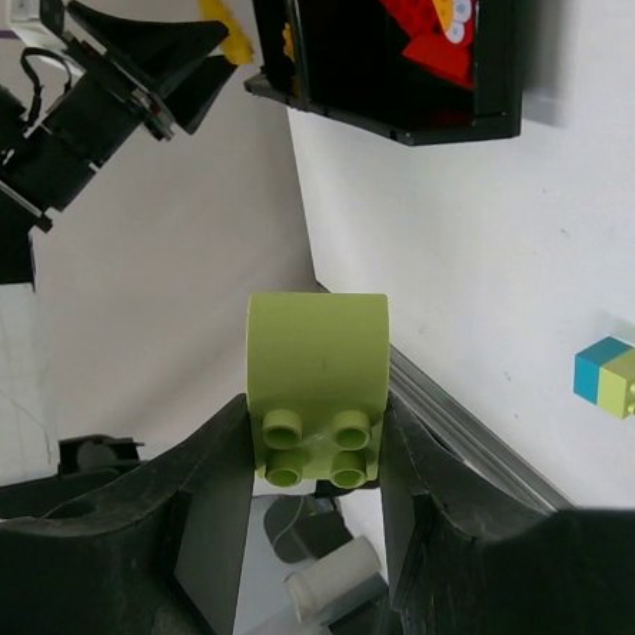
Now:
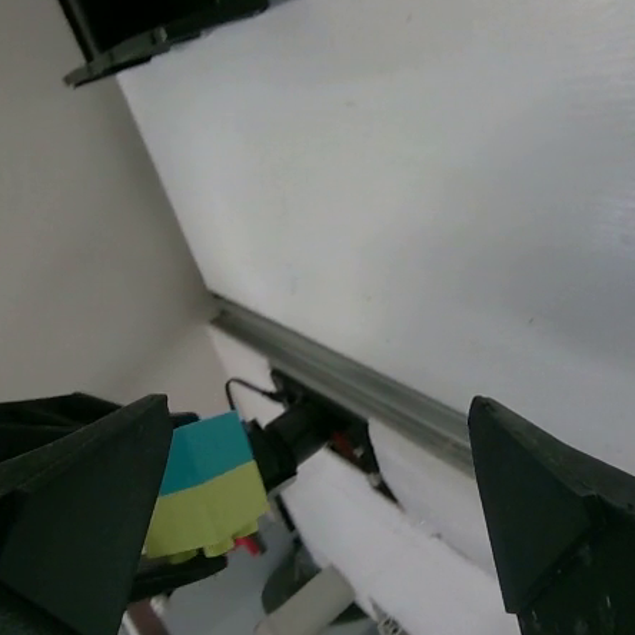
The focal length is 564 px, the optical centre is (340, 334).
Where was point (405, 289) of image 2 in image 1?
[556, 392]
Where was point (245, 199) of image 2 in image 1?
[397, 238]
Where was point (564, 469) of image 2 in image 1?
on the gripper
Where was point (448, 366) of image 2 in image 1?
[575, 466]
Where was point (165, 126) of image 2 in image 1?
[323, 136]
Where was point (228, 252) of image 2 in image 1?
[355, 266]
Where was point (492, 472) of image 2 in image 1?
on the gripper
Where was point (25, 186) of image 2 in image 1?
[168, 159]
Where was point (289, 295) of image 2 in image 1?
[415, 331]
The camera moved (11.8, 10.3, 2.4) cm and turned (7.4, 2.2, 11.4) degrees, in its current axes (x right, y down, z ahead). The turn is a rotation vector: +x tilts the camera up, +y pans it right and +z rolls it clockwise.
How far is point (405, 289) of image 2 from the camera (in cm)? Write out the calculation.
In image 1: (556, 392)
Lens distortion: small
With the camera's turn undone = (556, 392) rotated by (-7.4, -2.2, -11.4) degrees = (549, 423)
Shift in x = 549 - 405 = 144 px
Pixels from centre = 549 - 340 = 209 px
Depth = (focal length · move right - pixels from centre · move ahead) / shift = (564 · 11.8 - 209 · 2.4) / 144 = (6655.2 - 501.6) / 144 = 6153.6 / 144 = 42.7 cm
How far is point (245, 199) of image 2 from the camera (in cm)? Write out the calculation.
In image 1: (397, 238)
Lens distortion: small
With the camera's turn undone = (397, 238) rotated by (-7.4, -2.2, -11.4) degrees = (362, 304)
Shift in x = 362 - 245 = 117 px
Pixels from centre = 362 - 340 = 22 px
Depth = (focal length · move right - pixels from centre · move ahead) / shift = (564 · 11.8 - 22 · 2.4) / 117 = (6655.2 - 52.8) / 117 = 6602.4 / 117 = 56.4 cm
